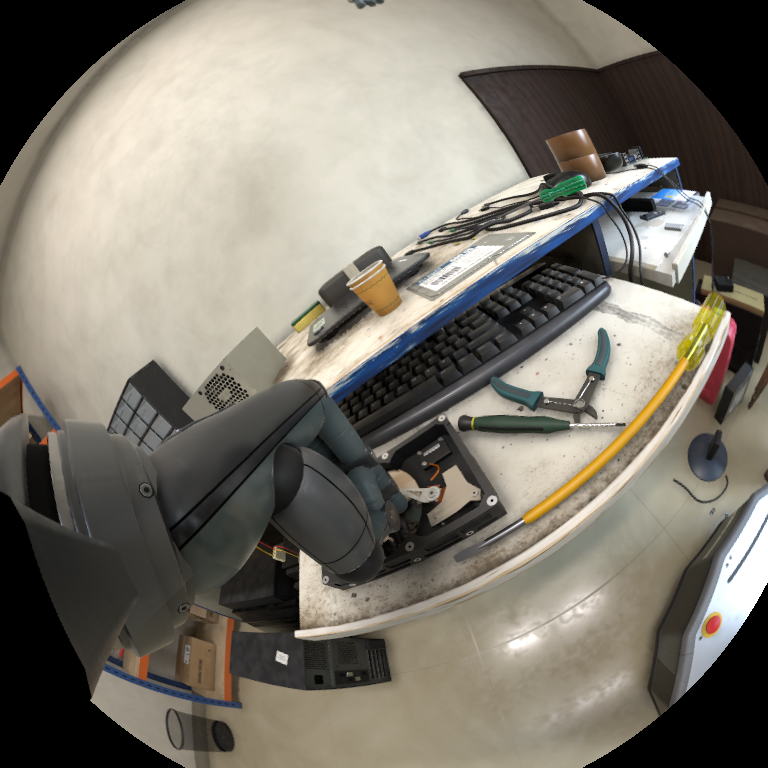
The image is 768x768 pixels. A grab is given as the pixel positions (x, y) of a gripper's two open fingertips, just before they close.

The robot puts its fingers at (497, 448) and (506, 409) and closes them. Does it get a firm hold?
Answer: Yes

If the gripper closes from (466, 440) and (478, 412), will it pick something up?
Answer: No

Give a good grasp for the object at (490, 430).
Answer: [[512, 444], [521, 413]]

